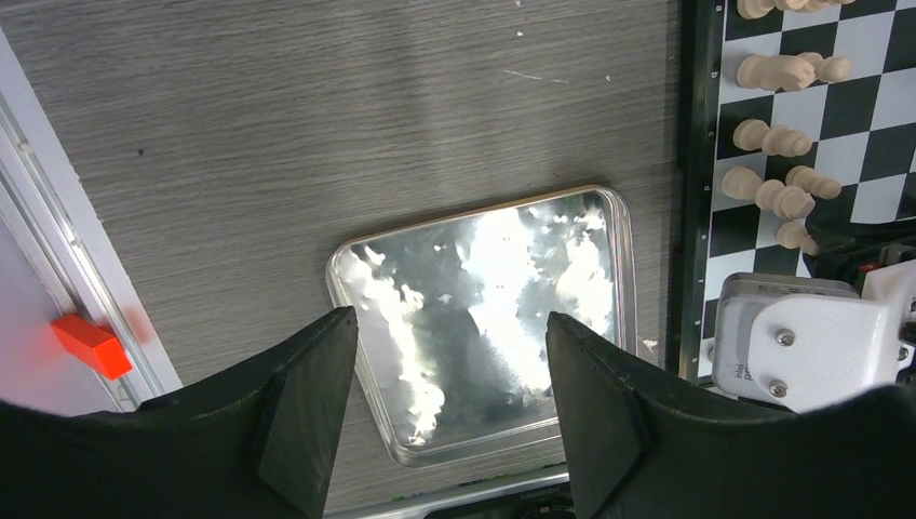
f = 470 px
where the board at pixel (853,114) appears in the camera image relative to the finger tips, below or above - above
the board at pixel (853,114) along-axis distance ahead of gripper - 154 mm
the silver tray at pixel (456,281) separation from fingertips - 147 mm
